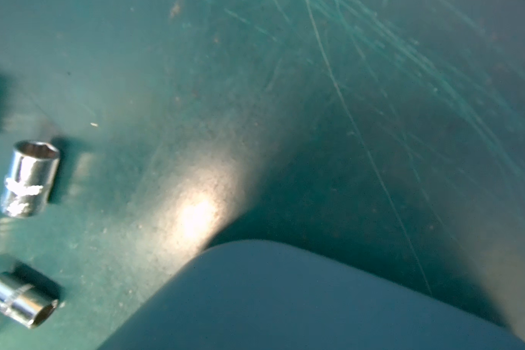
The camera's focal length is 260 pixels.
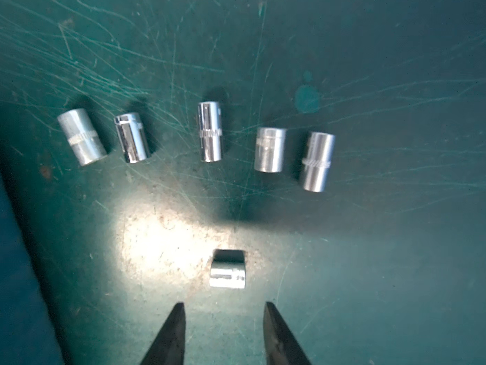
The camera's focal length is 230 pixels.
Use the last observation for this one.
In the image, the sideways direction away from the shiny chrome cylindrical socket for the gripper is left.
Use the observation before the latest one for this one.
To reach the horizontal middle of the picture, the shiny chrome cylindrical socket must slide right.
